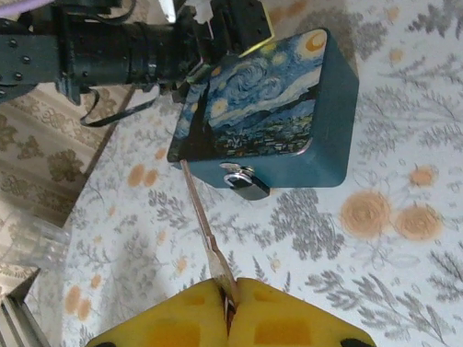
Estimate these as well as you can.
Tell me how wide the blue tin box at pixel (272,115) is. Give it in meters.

Around 0.183 meters

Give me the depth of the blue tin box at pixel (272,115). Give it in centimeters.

Around 31.4 centimeters

